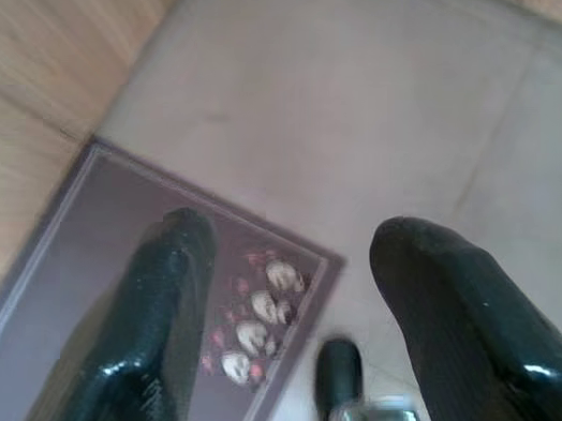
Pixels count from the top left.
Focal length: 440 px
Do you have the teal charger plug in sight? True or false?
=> false
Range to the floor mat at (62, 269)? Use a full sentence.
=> The estimated depth of the floor mat at (62, 269) from the camera is 67.0 centimeters.
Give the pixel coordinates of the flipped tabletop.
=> I can't spot any flipped tabletop.
